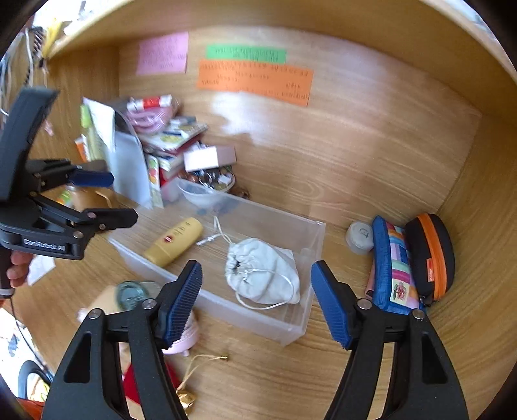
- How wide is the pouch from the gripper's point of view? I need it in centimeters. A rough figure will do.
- I'd put it at 10 cm.
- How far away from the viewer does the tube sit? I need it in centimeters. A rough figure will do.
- Maybe 28 cm.
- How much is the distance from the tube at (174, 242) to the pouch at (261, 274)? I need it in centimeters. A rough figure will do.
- Around 14 cm.
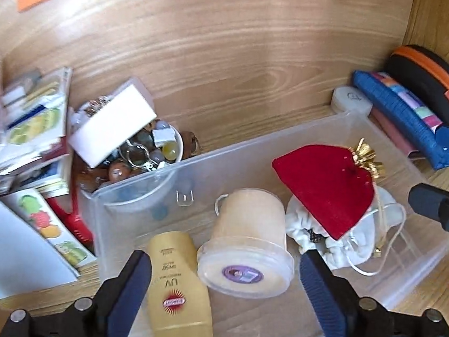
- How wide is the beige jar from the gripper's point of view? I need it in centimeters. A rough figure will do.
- I'd put it at 5 cm.
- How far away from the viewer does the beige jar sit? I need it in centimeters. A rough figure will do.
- Maybe 15 cm.
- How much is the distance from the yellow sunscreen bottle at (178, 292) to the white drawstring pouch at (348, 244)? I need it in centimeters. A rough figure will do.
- Around 14 cm.
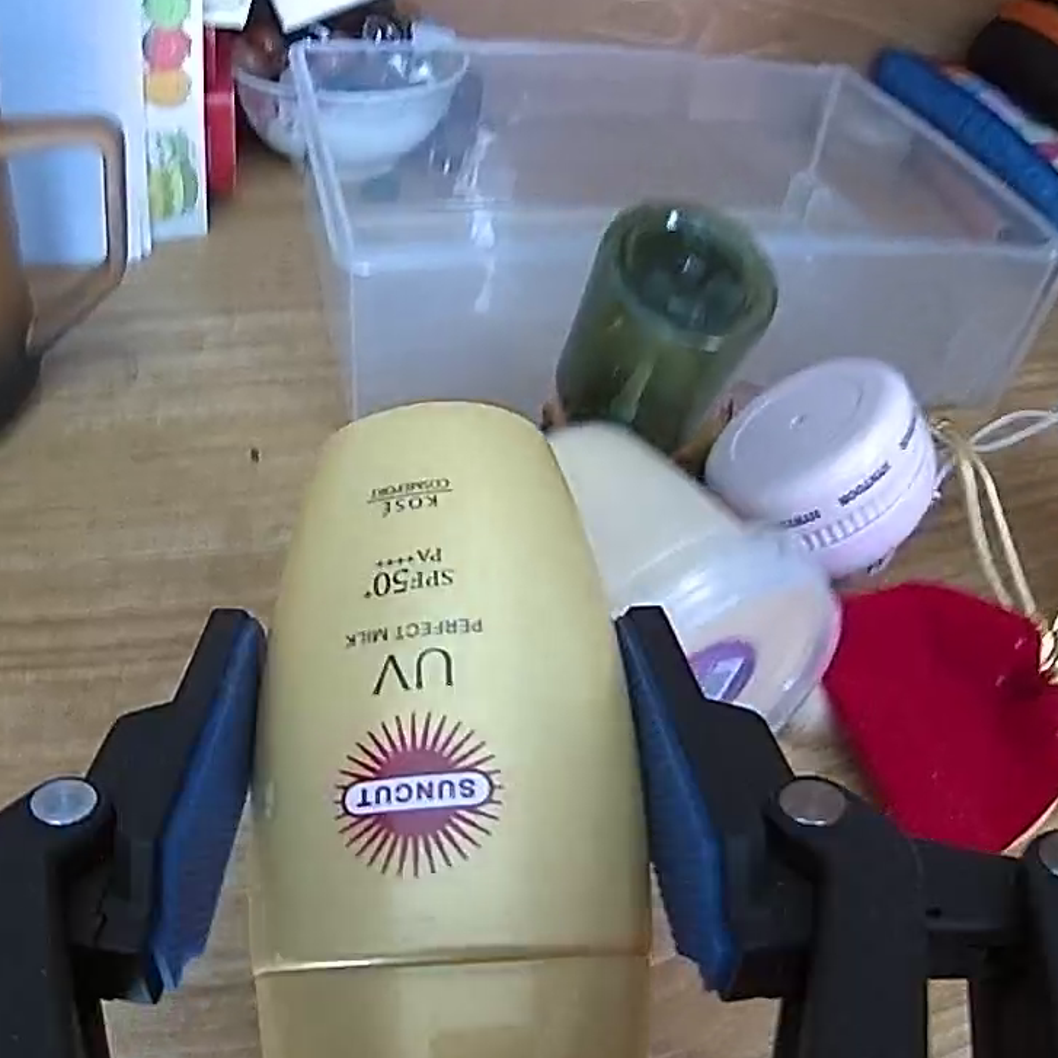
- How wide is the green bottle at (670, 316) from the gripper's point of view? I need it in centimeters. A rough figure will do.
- I'd put it at 4 cm.
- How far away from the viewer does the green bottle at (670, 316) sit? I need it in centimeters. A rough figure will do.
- Maybe 18 cm.
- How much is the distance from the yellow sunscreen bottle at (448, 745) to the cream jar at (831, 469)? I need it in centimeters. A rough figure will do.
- Around 15 cm.
